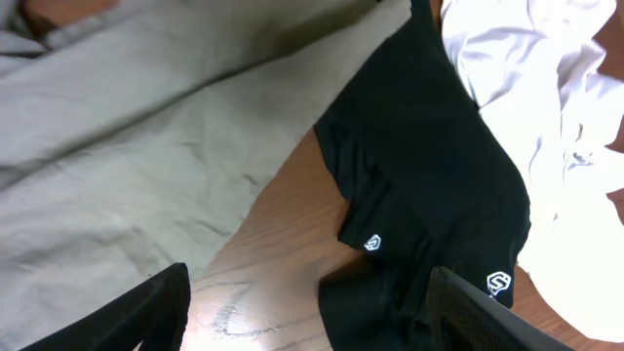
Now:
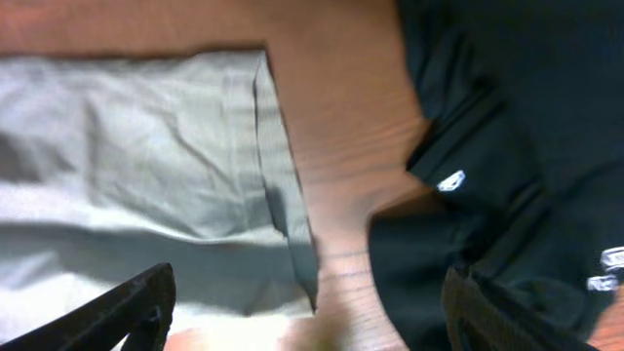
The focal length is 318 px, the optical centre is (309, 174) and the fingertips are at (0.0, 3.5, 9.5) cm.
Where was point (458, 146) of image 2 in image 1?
[370, 217]
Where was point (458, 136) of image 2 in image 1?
[368, 209]
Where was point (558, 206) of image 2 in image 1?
[443, 250]
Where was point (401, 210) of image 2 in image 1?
[341, 273]
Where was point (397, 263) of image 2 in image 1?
[345, 320]
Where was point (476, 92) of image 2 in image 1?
[373, 176]
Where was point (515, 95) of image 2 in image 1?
[393, 176]
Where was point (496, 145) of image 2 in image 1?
[394, 212]
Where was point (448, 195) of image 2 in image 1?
[372, 254]
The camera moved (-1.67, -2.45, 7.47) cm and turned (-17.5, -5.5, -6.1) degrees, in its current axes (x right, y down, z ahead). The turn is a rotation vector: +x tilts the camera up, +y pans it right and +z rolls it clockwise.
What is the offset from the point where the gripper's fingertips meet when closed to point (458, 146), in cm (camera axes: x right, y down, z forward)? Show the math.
Match in image 1: (370, 217)
Lens distortion: small
Corrected for the turn = (370, 217) rotated by (17.5, 5.5, 6.1) degrees = (403, 127)
Disparity in x = 403 - 458 = -55 px
Pixels from centre = 403 - 309 = 94 px
Depth = (focal length · move right - pixels from centre · move ahead) / disparity = (318 · (-1.67) - 94 · 7.47) / (-55) = (-531.06 - 702.18) / (-55) = -1233.24 / (-55) = 22.4 cm
Right of the camera = (x - centre x) · depth / focal length = (458 - 309) · 22.4 / 318 = 10.5 cm
Down from the camera = (y - centre y) · depth / focal length = (146 - 174) · 22.4 / 318 = -2.0 cm
Offset = (right, down, depth) - fingertips = (10.5, -2.0, 22.4) - (0.0, 3.5, 9.5) = (10.5, -5.5, 12.9) cm
Between the fingers? no
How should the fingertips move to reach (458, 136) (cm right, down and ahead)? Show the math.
Match in image 1: (368, 209)
Lens distortion: small
Corrected for the turn = (368, 209) rotated by (17.5, 5.5, 6.1) degrees = (402, 119)
Disparity in x = 402 - 458 = -56 px
Pixels from centre = 402 - 309 = 93 px
Depth = (focal length · move right - pixels from centre · move ahead) / disparity = (318 · (-1.67) - 93 · 7.47) / (-56) = (-531.06 - 694.71) / (-56) = -1225.77 / (-56) = 21.9 cm
Right of the camera = (x - centre x) · depth / focal length = (458 - 309) · 21.9 / 318 = 10.3 cm
Down from the camera = (y - centre y) · depth / focal length = (136 - 174) · 21.9 / 318 = -2.6 cm
Offset = (right, down, depth) - fingertips = (10.3, -2.6, 21.9) - (0.0, 3.5, 9.5) = (10.3, -6.1, 12.4) cm
Between the fingers? no
